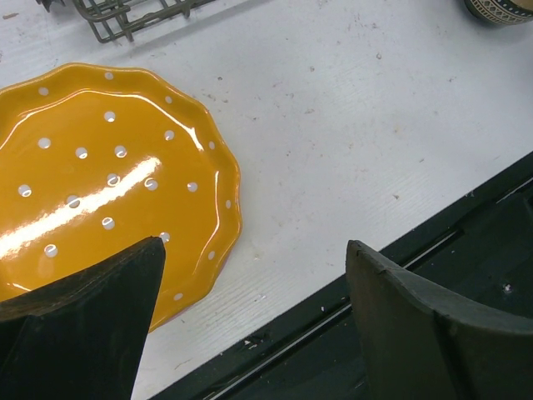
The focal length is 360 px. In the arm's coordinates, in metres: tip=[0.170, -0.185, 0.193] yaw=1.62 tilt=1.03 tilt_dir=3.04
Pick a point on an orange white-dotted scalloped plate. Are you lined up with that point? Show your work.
Orange white-dotted scalloped plate: pixel (90, 162)
Going straight down, the gripper lands at: (220, 246)
Offset right in the image ~ -0.096 m
Offset up in the image ~ 0.060 m
Image right, in the arm's axes = (cos(yaw), sin(yaw)) = (cos(1.62), sin(1.62)) = (-0.049, 0.999)
Image up, in the arm's axes = (-sin(yaw), cos(yaw)) = (-0.999, -0.049)
Move = offset right * image right + offset up * image up = -0.096 * (-0.049, 0.999) + 0.060 * (-0.999, -0.049) = (-0.055, -0.099) m
New position = tip + move = (0.170, -0.185) + (-0.055, -0.099) = (0.115, -0.284) m
Length of the move = sqrt((-0.055)**2 + (-0.099)**2) = 0.113 m
Lined up (within 0.02 m)? 0.113 >= 0.02, so no
